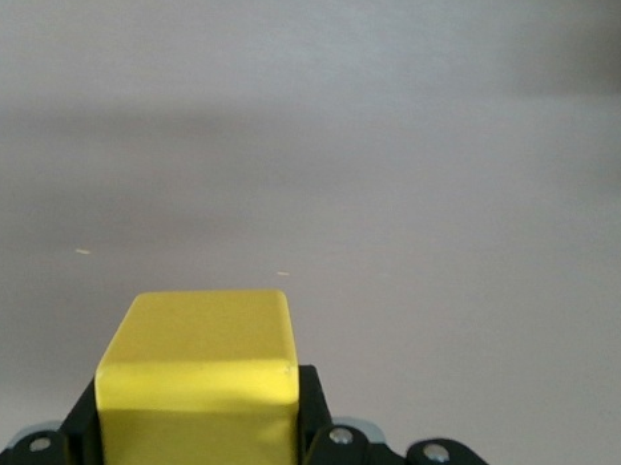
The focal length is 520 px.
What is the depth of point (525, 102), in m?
0.478
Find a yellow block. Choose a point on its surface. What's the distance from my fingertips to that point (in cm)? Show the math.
Where the fingertips would meet: pixel (206, 389), depth: about 16.4 cm
Yellow block: pixel (197, 379), depth: about 13.0 cm
Forward = object depth - fingertip depth = 13.0 - 16.4 = -3.4 cm
Right of the fingertips: about 0.0 cm
Down from the fingertips: about -1.5 cm
Total distance = sqrt(forward^2 + right^2 + down^2) = sqrt((-3.4)^2 + 0.0^2 + (-1.5)^2) = 3.7 cm
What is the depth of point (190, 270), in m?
0.532
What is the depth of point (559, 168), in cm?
49.0
